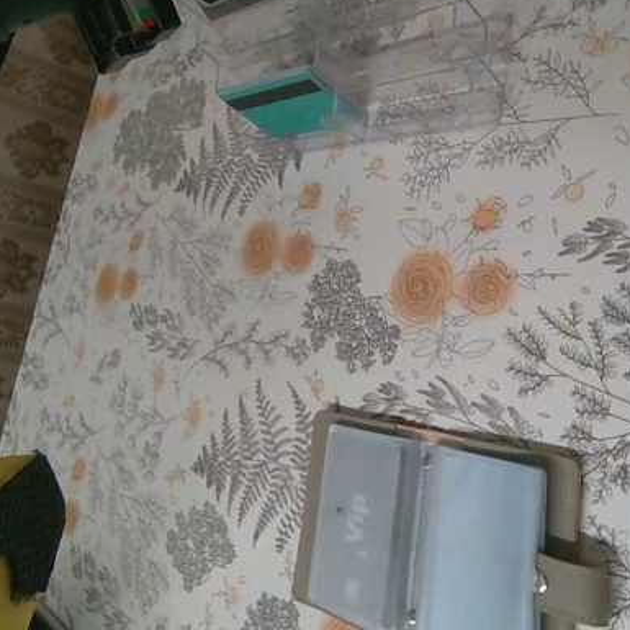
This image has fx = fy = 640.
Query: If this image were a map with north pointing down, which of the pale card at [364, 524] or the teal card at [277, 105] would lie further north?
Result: the pale card
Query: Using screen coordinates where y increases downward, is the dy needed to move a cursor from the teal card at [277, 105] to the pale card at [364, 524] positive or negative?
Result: positive
